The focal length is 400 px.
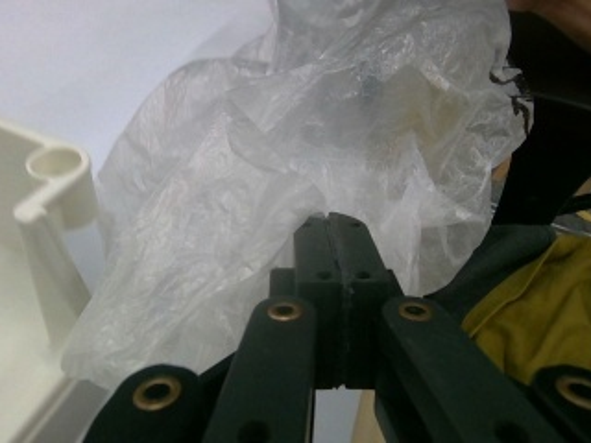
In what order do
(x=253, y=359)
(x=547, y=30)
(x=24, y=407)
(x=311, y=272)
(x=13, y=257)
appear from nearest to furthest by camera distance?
(x=253, y=359)
(x=311, y=272)
(x=24, y=407)
(x=13, y=257)
(x=547, y=30)

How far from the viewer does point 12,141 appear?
0.460 ft

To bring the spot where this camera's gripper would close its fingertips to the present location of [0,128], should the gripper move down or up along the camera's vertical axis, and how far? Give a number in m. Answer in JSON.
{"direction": "up", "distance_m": 0.040}

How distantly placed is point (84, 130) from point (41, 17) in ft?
0.59

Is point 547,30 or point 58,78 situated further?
point 547,30

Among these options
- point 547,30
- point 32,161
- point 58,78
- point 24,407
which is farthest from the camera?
point 547,30

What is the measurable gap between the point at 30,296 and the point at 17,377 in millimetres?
38

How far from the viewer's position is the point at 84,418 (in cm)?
15.5

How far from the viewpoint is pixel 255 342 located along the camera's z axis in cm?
6.6

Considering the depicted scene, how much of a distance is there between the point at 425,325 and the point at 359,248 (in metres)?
0.03

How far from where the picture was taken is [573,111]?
0.40m

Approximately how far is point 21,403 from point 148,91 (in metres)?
0.24

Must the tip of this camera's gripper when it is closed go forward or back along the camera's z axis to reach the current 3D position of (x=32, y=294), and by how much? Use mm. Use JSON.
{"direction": "forward", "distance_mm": 67}

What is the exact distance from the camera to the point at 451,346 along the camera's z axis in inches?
2.50

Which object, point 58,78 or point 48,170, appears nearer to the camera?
point 48,170

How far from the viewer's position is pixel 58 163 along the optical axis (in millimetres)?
134

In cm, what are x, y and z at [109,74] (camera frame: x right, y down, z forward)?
(-15.1, -12.0, 32.2)

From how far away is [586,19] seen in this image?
1.320 ft

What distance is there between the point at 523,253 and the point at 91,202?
0.36m

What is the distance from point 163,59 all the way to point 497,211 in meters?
0.45

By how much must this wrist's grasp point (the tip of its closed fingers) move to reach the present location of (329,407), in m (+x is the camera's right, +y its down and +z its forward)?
(0.007, 0.074, 0.062)

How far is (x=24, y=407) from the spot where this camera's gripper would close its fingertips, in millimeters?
133

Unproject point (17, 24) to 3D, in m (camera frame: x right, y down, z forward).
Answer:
(-0.245, -0.173, 0.346)

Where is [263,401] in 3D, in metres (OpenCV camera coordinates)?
(-0.004, 0.024, 0.053)

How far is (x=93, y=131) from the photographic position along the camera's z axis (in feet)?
0.89

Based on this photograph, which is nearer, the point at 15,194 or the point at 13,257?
the point at 15,194

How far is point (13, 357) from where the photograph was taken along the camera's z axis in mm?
162
